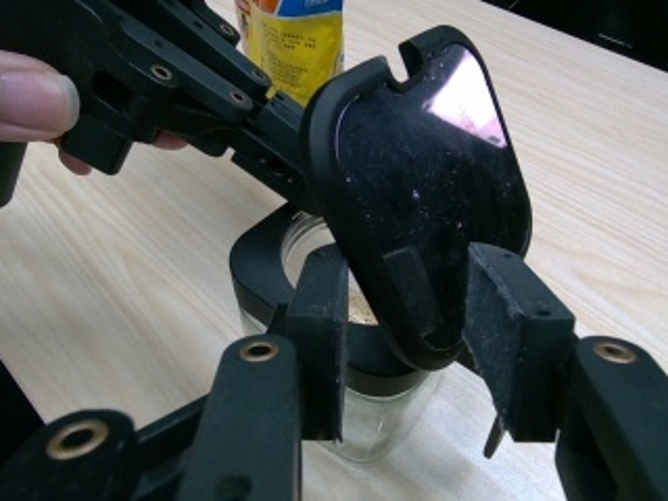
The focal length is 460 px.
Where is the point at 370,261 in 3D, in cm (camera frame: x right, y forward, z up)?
(1.0, 12.3, -0.3)

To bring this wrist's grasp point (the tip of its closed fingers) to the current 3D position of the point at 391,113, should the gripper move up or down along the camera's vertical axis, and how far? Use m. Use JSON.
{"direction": "up", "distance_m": 0.040}

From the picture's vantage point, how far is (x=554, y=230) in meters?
0.283

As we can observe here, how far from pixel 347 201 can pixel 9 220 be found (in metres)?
0.237

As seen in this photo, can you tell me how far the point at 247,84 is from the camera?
0.147 meters

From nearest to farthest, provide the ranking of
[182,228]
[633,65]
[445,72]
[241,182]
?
[445,72]
[182,228]
[241,182]
[633,65]

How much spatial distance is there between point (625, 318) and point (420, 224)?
17.7 centimetres

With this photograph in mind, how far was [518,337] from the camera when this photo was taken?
0.072 m

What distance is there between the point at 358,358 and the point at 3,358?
17.3 centimetres

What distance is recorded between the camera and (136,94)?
120 mm

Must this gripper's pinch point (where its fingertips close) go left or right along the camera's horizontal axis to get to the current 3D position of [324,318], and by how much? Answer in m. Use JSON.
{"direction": "left", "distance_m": 0.019}

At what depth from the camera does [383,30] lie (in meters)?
0.475

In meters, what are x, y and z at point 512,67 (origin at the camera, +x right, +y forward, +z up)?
(0.178, 0.438, 0.182)

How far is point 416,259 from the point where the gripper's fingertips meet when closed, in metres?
0.022

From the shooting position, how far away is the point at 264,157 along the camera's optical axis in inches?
5.62

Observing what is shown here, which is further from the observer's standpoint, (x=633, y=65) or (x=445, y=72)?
(x=633, y=65)

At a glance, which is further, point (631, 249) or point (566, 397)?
point (631, 249)

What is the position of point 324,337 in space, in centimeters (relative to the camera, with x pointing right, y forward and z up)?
(-0.1, 7.2, -1.4)

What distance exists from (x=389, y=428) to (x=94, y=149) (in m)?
0.139

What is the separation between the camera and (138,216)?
274 mm

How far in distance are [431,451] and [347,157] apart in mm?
138

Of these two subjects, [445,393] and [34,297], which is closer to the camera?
[445,393]

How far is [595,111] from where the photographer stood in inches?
15.37

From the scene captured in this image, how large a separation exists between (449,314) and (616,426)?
0.247 feet

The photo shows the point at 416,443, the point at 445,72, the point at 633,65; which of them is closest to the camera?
the point at 445,72

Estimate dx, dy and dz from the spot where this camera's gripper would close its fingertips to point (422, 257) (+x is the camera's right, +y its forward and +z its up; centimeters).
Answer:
(0.9, 2.2, 0.4)

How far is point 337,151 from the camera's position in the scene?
0.103 metres
